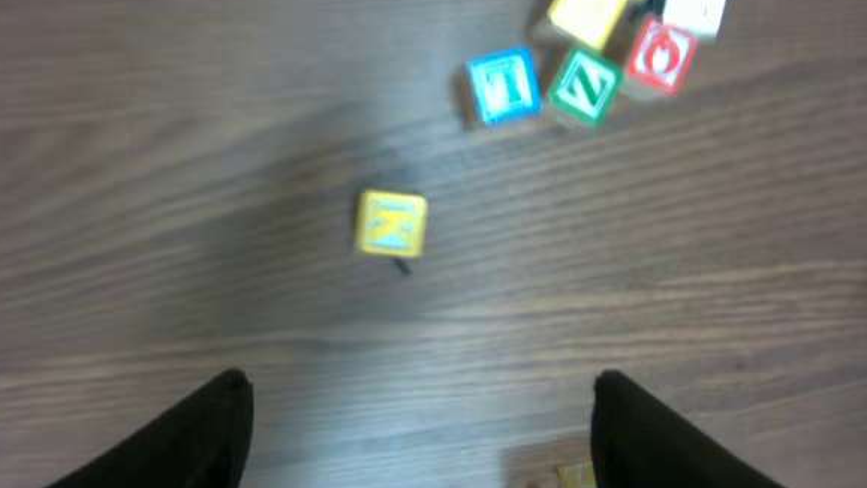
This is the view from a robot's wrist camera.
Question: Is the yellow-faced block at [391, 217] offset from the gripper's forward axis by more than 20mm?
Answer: yes

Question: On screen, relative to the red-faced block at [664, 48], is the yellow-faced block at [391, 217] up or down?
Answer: down

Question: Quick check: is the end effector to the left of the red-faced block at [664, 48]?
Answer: yes

